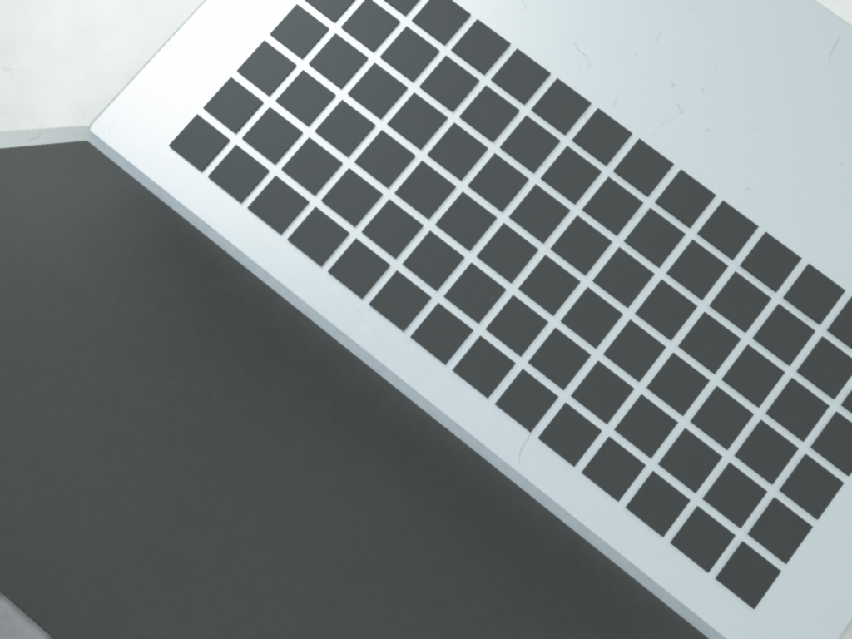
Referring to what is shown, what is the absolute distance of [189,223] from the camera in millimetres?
371

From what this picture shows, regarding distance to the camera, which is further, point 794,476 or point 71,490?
point 794,476

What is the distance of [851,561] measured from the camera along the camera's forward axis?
359mm

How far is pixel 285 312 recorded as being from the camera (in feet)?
1.177

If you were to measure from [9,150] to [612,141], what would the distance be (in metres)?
0.209

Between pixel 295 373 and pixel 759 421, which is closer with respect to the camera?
pixel 295 373

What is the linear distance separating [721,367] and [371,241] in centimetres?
13.2

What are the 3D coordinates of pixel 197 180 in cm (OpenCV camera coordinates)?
(-8.3, -5.1, 38.4)

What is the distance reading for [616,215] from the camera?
0.382m

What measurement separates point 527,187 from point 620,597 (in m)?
0.148

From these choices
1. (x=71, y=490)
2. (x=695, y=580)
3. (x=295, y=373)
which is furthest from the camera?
(x=695, y=580)

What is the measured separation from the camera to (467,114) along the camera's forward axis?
1.277 feet

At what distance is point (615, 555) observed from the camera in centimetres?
35.5

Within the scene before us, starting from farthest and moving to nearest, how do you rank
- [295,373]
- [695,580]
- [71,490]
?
[695,580], [295,373], [71,490]

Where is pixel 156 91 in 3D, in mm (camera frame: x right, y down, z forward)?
(-100, -85, 391)

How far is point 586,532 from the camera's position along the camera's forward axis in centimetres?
35.7

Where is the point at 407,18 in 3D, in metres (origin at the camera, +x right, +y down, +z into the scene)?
(-0.007, -0.114, 0.398)

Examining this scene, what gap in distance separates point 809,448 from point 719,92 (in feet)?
0.441

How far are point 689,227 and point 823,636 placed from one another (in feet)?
0.485

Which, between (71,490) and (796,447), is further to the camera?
(796,447)

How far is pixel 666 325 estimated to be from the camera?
374 mm

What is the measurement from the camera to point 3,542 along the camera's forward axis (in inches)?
8.14

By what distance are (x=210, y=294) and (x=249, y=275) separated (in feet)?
0.095
